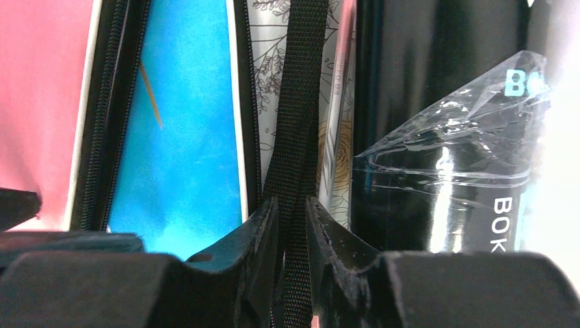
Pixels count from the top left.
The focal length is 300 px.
1. If the pink cover located at (x=43, y=24) stays put, which way does the blue cover located at (x=176, y=201) go to reach it, right or left? Return JSON.
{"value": "left"}
2. On the screen, to get to the pink cover located at (x=43, y=24), which vertical direction does the blue cover located at (x=176, y=201) need to take? Return JSON.
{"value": "up"}
3. If the pink cover located at (x=43, y=24) marks the destination, how far should the black strap located at (x=291, y=178) travel left/right, up/down and forward/back as the camera sees it? (in mm) Positive means right and down and forward. Return JSON.
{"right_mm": -119, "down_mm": -74, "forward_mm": 0}
